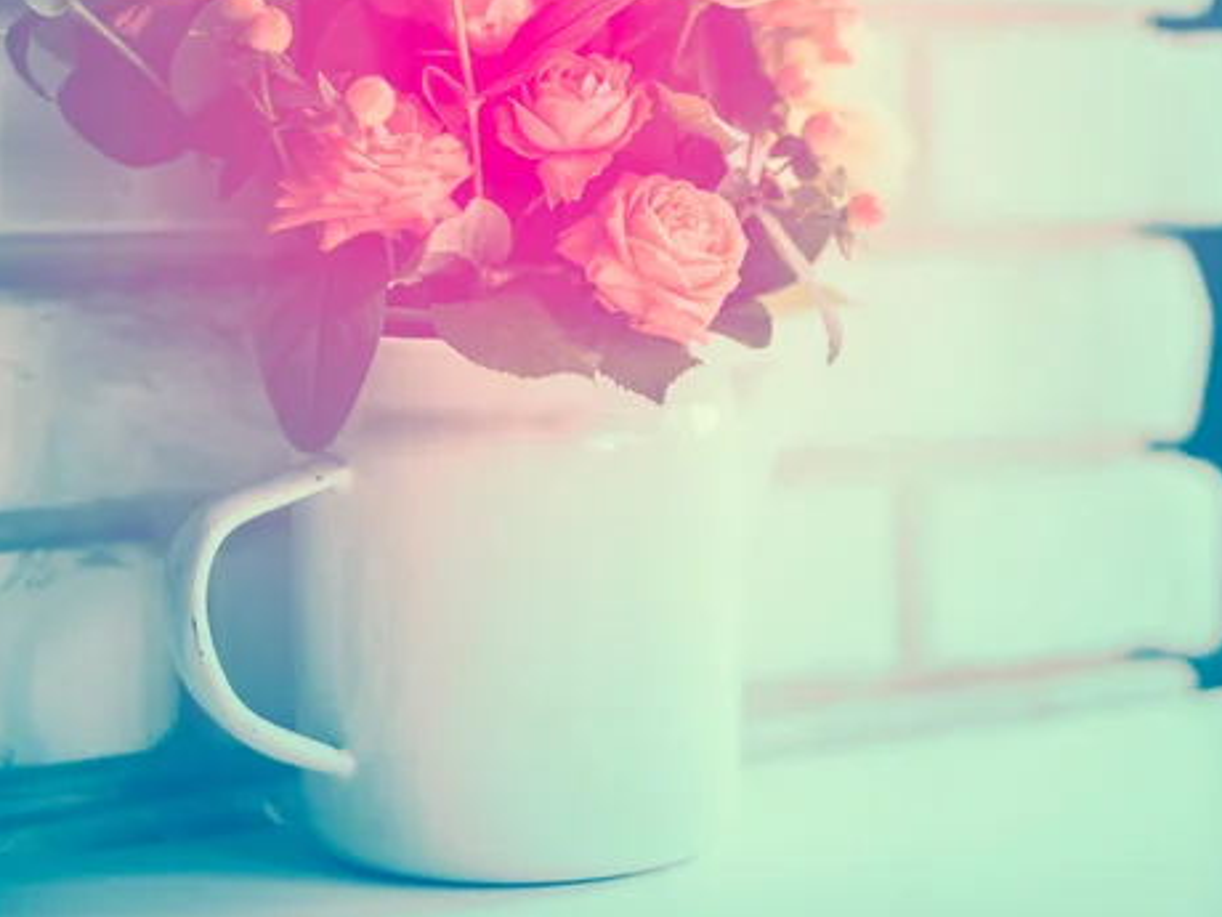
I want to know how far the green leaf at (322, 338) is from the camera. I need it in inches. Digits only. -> 20.3
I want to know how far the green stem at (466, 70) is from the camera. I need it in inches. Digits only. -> 20.0
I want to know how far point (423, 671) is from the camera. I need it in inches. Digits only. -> 20.9
